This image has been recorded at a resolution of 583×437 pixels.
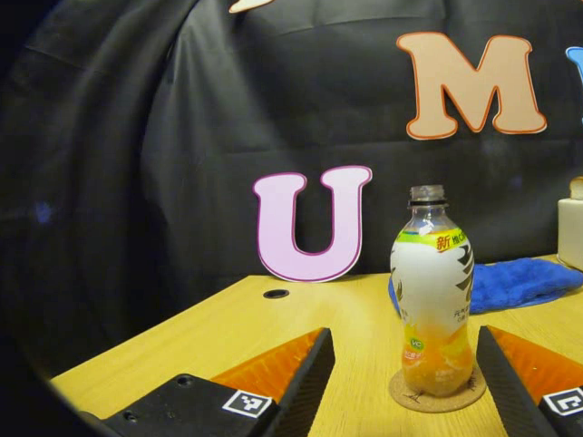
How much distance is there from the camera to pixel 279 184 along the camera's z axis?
2.214ft

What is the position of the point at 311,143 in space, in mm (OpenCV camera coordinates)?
(39, -193, 651)

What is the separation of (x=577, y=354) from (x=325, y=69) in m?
0.77

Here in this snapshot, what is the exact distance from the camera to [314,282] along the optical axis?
0.62 metres

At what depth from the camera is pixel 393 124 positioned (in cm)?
58.4

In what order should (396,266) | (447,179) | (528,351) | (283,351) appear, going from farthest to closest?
(447,179) > (396,266) > (283,351) > (528,351)

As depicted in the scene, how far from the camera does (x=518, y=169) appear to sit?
0.49 metres

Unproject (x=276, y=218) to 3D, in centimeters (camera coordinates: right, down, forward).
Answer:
(-3.6, 0.1, 66.9)

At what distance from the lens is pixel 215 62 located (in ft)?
2.38

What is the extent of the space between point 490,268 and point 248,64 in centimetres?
79.3

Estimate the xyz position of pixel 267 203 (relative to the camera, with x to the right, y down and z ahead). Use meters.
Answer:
(-0.059, -0.038, 0.681)

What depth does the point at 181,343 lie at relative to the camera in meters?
0.37

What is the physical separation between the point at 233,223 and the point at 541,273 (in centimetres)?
66.9

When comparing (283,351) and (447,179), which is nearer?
(283,351)

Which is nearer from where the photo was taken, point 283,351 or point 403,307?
point 283,351

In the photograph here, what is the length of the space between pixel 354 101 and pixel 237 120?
30.4 centimetres

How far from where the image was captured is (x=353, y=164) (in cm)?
62.3

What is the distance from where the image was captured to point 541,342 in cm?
19.7

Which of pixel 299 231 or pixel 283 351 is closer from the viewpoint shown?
pixel 283 351

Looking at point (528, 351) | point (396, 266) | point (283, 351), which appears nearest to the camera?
point (528, 351)

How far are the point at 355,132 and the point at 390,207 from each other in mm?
207

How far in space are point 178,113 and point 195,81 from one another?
0.12 m

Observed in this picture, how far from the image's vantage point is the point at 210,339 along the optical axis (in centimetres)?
38.4
